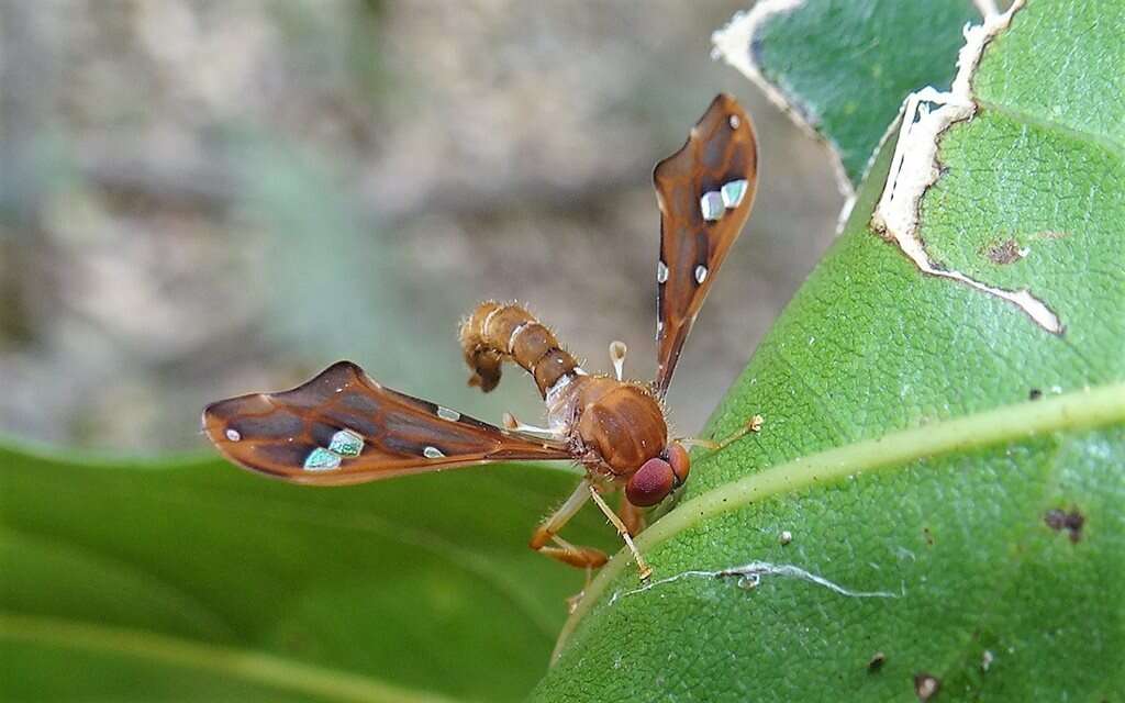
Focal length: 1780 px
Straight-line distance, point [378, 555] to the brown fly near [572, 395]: 8 millimetres.
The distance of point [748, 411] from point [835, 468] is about 3 millimetres.
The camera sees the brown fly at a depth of 52 millimetres.
